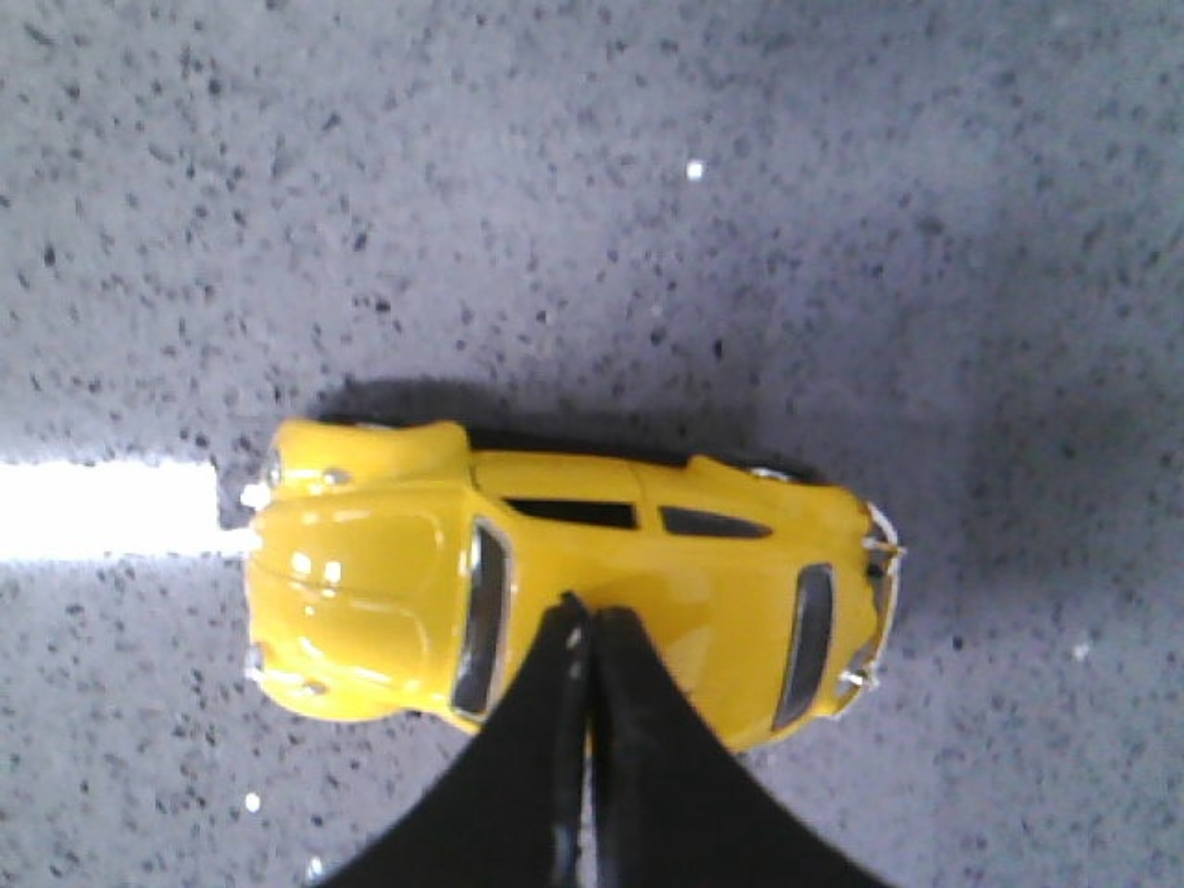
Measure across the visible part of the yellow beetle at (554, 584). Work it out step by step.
Actual span ≈ 10.0 cm
Edges: (247, 558), (890, 614)
Span in pixels = sqrt((890 - 247)^2 + (614 - 558)^2) = 645 px
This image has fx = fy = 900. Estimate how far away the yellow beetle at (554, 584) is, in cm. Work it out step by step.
Depth = focal length * actual span / span in pixels = 900 * 10.0 / 645 = 14.0 cm
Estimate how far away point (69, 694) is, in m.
0.158
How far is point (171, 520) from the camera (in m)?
0.156
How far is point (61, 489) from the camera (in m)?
0.152
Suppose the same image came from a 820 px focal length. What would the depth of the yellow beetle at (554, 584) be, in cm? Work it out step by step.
Depth = focal length * actual span / span in pixels = 820 * 10.0 / 645 = 12.7 cm
